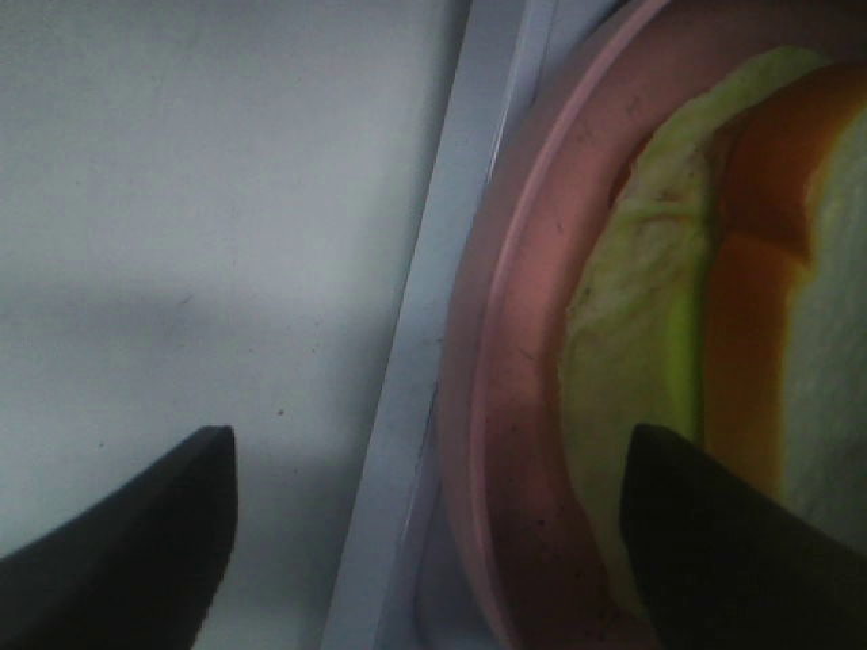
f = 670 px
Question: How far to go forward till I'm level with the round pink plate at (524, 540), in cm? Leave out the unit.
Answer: 2.8

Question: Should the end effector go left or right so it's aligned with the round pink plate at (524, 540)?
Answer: right

